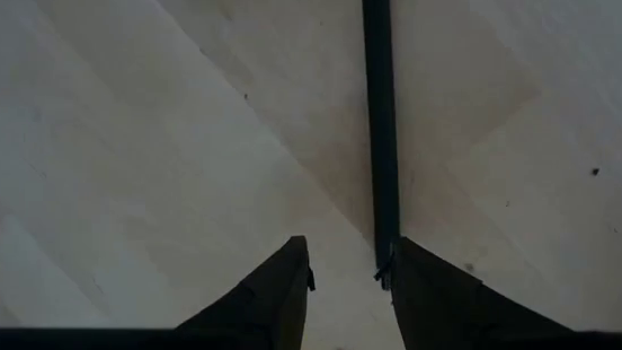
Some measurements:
What is the depth value of the rod seen at column 380, row 128? A rough figure will do.
=> 14 cm.
which is nearer, point column 219, row 256 or point column 461, row 81
=> Point column 461, row 81.
Tell me which of point column 364, row 246 and point column 426, row 342 is more distant from the lens.
=> Point column 364, row 246.
Which lies at a shorter distance from the camera: point column 418, row 264 or point column 123, row 64?
=> Point column 418, row 264.
